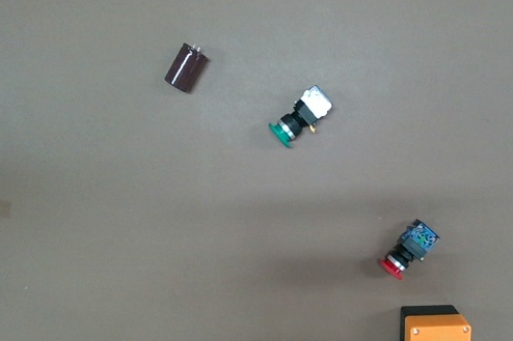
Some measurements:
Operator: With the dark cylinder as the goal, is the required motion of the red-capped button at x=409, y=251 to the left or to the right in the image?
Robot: left
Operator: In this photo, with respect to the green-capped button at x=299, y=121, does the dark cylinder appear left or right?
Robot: left
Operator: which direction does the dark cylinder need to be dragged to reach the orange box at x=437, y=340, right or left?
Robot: right
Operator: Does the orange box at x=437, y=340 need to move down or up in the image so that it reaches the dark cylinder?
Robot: up
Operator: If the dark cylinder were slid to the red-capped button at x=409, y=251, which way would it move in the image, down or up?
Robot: down
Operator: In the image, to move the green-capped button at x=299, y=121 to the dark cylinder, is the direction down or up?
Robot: up
